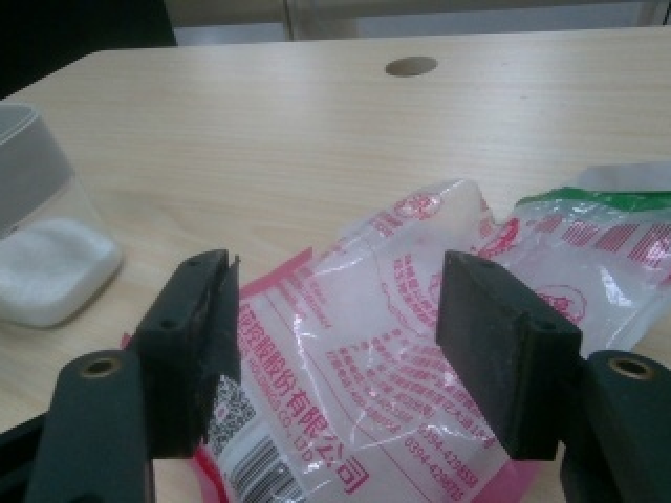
Prompt: Depth estimate for the surface at (15, 374), please.
A. 15.3 centimetres
B. 22.6 centimetres
C. 10.3 centimetres
Response: B. 22.6 centimetres

Prompt: Identify whichever of the surface at (279, 338) and the surface at (286, 112) lies farther from the camera.
A. the surface at (286, 112)
B. the surface at (279, 338)
Response: A. the surface at (286, 112)

Prompt: How far off is the surface at (565, 147) from whoever took this picture?
A. 31.1 centimetres
B. 62.7 centimetres
Response: A. 31.1 centimetres

Prompt: Is it more than 9 centimetres from the camera to the surface at (391, 357)?
A. No
B. Yes
Response: B. Yes

Prompt: What's the z-distance of the surface at (458, 392) from the camera?
A. 6.9 centimetres
B. 13.1 centimetres
Response: B. 13.1 centimetres

Prompt: The surface at (590, 313): more than 7.8 centimetres from the lens or not?
A. No
B. Yes
Response: B. Yes

Prompt: Please give distance of the surface at (565, 147) from the surface at (286, 112).
A. 10.6 centimetres
B. 22.9 centimetres
Response: B. 22.9 centimetres

